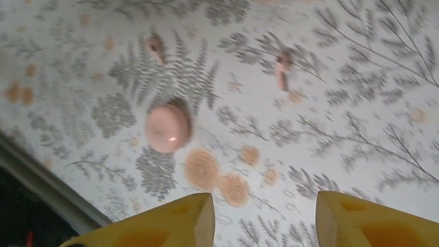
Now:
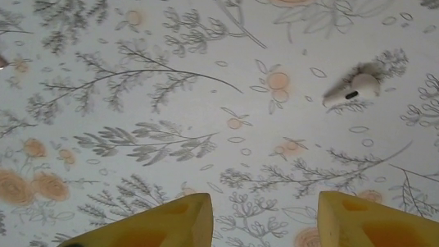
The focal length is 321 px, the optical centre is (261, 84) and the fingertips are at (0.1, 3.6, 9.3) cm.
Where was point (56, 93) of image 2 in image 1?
[304, 129]
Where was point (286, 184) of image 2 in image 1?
out of view
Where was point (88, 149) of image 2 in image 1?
[292, 182]
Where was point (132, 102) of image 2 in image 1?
[363, 170]
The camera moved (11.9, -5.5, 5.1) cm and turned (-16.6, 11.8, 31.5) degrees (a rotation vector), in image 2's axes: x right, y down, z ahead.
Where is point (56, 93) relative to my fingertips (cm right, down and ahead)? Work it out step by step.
In image 1: (304, 129)
Lens distortion: small
Corrected for the turn = (304, 129) rotated by (16.6, -11.8, -31.5) degrees = (232, 28)
Parallax in x = 232 - 56 = 176 px
Pixels from centre = 232 - 261 = -29 px
Depth = (focal length × move right - pixels from centre × move ahead) / parallax = (321 × 11.9 - (-29) × 5.1) / 176 = (3819.9 - (-147.9)) / 176 = 3967.8 / 176 = 22.5 cm
Right of the camera ≈ -14.5 cm
Down from the camera ≈ 0.7 cm
Offset = (right, down, depth) - fingertips = (-14.5, 0.7, 22.5) - (0.1, 3.6, 9.3) = (-14.6, -2.9, 13.2) cm
Would the fingertips close on that exact spot? no
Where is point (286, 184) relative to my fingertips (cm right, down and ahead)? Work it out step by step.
In image 1: out of view, so can't triangulate
Depth ≈ 22.4 cm
Right of the camera = (x - centre x) × depth / focal length = (286 - 261) × 22.4 / 321 = 1.7 cm
Down from the camera = (y - centre y) × depth / focal length = (184 - 84) × 22.4 / 321 = 7.0 cm
Offset = (right, down, depth) - fingertips = (1.7, 7.0, 22.4) - (0.1, 3.6, 9.3) = (1.6, 3.4, 13.1) cm
Would the fingertips close on that exact spot? no
